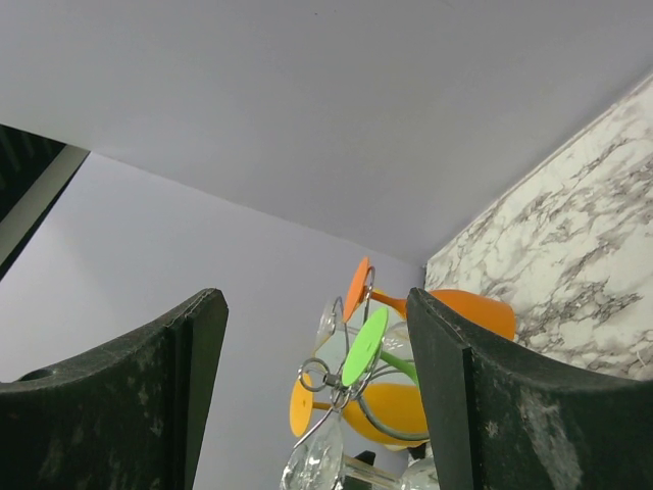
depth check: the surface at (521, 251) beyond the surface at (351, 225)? no
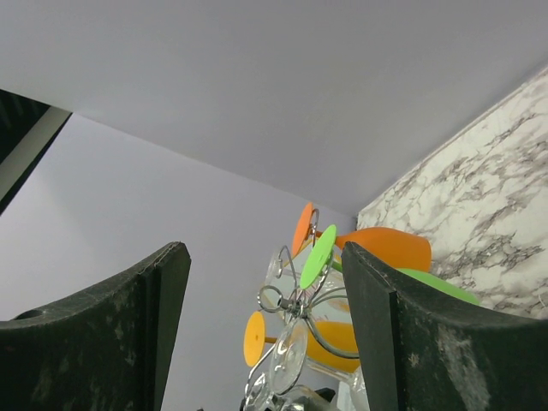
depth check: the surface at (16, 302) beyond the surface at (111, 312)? yes
